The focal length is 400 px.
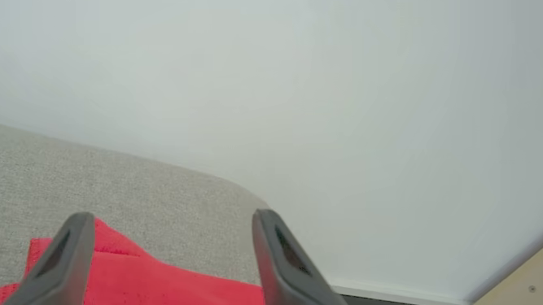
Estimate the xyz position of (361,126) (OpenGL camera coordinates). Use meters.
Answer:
(0.125, 0.035, -0.620)

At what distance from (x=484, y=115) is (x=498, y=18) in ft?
0.481

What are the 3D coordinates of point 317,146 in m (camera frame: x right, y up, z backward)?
(0.065, 0.007, -0.621)

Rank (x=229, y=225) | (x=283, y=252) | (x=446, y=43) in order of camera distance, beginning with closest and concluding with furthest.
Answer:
(x=283, y=252)
(x=229, y=225)
(x=446, y=43)

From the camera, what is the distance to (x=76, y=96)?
0.469 meters

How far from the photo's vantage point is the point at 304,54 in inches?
21.10

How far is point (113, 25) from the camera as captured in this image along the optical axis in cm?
44.4

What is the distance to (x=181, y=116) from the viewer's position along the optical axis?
0.529 meters

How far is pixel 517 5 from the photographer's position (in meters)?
0.583

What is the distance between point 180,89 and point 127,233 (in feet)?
0.884

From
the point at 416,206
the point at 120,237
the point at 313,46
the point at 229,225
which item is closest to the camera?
the point at 120,237

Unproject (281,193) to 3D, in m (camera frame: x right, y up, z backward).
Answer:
(0.015, -0.066, -0.652)

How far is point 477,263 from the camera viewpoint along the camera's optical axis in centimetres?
92.6

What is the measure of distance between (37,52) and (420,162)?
0.576 m

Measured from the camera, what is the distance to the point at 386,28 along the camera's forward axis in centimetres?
54.9

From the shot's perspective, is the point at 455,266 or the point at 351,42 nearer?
the point at 351,42

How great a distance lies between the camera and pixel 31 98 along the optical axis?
450mm

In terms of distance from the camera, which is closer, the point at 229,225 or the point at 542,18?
the point at 229,225

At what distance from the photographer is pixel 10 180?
26.0 centimetres

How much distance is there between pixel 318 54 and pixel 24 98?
36.6 centimetres

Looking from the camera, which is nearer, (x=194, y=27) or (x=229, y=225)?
(x=229, y=225)

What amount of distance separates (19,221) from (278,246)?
214mm

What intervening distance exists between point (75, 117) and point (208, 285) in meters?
0.345
